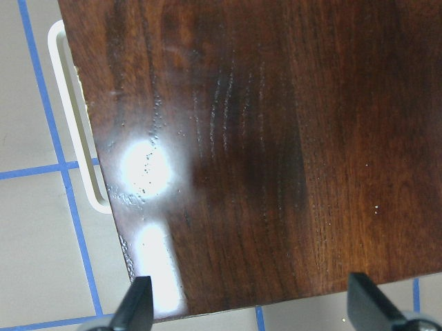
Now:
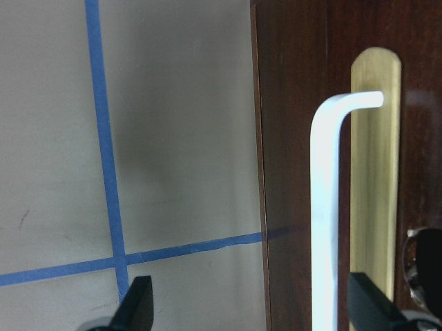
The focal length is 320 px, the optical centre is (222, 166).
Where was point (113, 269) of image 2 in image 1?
[59, 171]
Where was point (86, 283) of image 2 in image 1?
[45, 180]
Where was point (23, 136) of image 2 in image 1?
out of view
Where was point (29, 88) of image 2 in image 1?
out of view
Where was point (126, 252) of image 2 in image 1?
[66, 161]
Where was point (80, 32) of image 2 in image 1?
[19, 21]
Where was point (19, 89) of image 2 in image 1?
out of view
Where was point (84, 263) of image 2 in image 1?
[42, 167]
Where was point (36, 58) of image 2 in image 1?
out of view
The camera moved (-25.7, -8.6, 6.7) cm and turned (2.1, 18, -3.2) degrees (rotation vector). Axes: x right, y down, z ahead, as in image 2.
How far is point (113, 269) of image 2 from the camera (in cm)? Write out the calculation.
Same point in image 1: (59, 171)
Lens distortion: small
With the camera's turn undone = (59, 171) rotated by (-2.1, -18, 3.2) degrees = (-99, 171)
Disparity in x = -99 - 113 = -212 px
Pixels from centre = -99 - 222 = -321 px
Depth = (focal length * move right - pixels from centre * move ahead) / disparity = (320 * (-25.7) - (-321) * 6.7) / (-212) = (-8224 - (-2150.7)) / (-212) = -6073.3 / (-212) = 28.6 cm
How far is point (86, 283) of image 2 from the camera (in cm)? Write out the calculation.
Same point in image 1: (45, 180)
Lens distortion: small
With the camera's turn undone = (45, 180) rotated by (-2.1, -18, 3.2) degrees = (-122, 181)
Disparity in x = -122 - 86 = -208 px
Pixels from centre = -122 - 222 = -344 px
Depth = (focal length * move right - pixels from centre * move ahead) / disparity = (320 * (-25.7) - (-344) * 6.7) / (-208) = (-8224 - (-2304.8)) / (-208) = -5919.2 / (-208) = 28.5 cm
